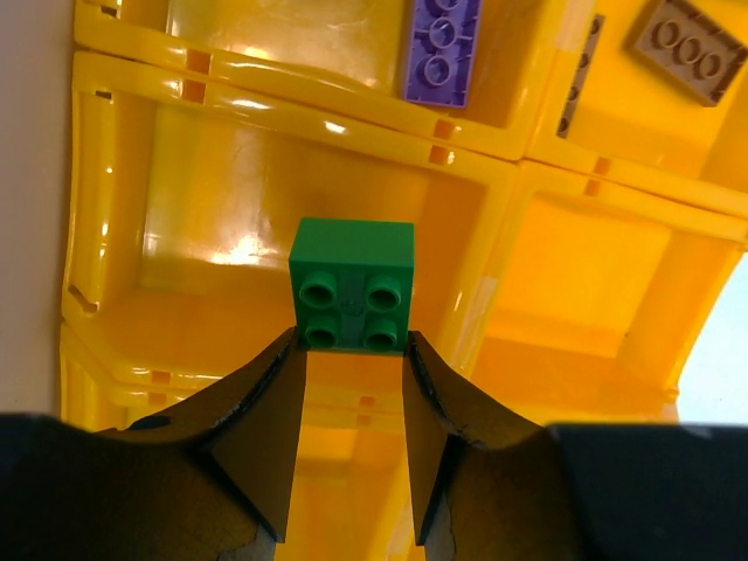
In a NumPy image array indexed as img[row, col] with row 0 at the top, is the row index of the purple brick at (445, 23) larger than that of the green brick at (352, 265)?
No

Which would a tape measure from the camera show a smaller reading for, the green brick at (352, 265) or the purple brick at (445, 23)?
The green brick

